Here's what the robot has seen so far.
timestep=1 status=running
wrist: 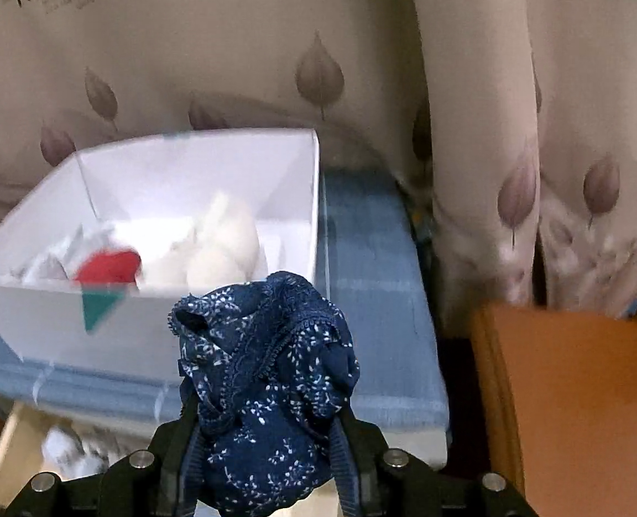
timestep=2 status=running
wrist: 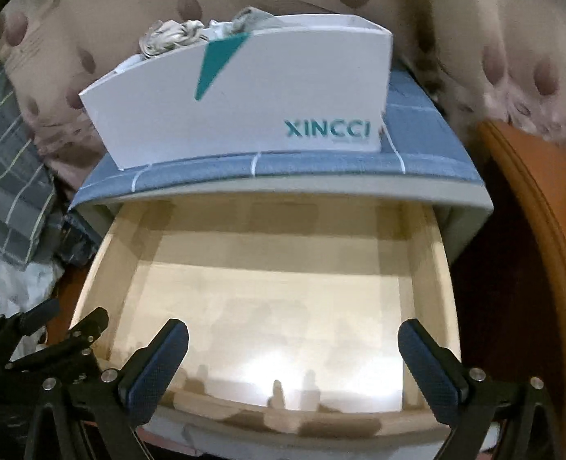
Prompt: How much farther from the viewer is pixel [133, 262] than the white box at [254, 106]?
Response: 144 millimeters.

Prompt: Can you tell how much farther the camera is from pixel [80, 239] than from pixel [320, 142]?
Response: 491 millimeters.

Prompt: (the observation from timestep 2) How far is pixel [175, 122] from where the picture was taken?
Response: 206 millimeters.

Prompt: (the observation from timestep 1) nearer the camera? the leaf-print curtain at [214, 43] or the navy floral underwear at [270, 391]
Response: The navy floral underwear.

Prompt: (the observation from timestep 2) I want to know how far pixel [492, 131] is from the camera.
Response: 205 millimeters.

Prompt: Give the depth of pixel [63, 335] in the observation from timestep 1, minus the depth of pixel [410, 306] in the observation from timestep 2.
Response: -60 millimeters.

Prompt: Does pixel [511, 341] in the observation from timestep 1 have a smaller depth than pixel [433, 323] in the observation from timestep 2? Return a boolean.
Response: False

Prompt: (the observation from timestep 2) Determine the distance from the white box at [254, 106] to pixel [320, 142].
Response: 66 millimeters.

